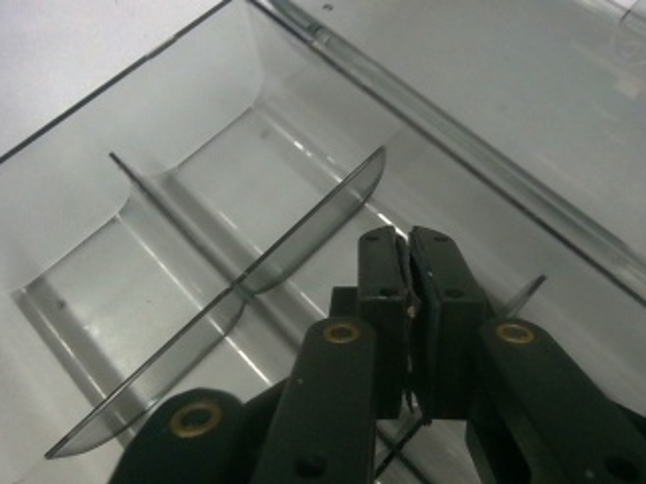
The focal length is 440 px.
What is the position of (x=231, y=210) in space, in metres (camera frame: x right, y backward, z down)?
(-0.032, -0.156, -0.011)

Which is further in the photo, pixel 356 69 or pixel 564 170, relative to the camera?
pixel 564 170

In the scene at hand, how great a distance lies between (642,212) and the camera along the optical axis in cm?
14.1

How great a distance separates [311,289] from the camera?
0.142 m

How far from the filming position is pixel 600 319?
0.131 meters

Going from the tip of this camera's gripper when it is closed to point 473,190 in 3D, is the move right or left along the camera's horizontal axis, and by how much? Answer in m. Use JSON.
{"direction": "right", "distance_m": 0.035}

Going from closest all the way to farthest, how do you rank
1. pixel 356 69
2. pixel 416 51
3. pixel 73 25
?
pixel 356 69 < pixel 416 51 < pixel 73 25

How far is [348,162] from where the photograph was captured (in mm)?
159

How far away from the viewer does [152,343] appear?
14.2cm

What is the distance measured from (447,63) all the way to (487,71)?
1.6cm

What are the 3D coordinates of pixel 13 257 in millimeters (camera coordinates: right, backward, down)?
(-95, -142, 5)

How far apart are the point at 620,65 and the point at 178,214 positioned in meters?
0.178

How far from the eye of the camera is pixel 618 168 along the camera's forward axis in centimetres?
14.8

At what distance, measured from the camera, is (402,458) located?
0.122m

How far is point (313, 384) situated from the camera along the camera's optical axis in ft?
0.203

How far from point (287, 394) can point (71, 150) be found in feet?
0.350

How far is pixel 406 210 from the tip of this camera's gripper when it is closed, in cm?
4.5

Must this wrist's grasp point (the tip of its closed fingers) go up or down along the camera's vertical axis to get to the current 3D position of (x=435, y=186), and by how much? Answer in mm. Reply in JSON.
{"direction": "up", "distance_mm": 28}

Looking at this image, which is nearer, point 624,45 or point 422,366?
point 422,366

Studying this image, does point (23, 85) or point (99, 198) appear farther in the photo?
point (23, 85)

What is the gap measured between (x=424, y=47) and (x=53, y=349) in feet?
0.564

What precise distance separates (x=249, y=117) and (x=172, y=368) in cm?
9.3

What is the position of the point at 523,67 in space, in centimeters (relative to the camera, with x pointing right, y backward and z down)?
(7.9, -16.7, -6.9)

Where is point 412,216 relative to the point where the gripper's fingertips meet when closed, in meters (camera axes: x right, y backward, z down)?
(0.013, -0.038, -0.017)

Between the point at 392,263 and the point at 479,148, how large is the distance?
41 millimetres

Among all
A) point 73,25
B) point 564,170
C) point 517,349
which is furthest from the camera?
point 73,25

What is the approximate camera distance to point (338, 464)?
0.048m
